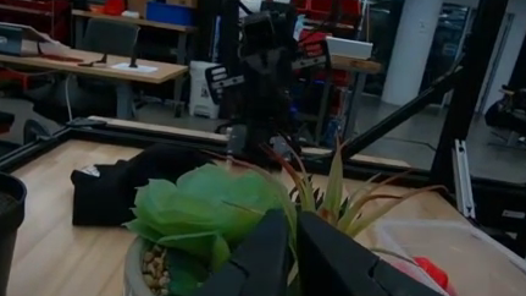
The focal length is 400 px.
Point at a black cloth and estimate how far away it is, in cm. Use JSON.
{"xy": [103, 202], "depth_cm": 48.0}
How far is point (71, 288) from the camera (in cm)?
36.4
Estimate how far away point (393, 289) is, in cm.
6.3
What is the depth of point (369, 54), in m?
2.537
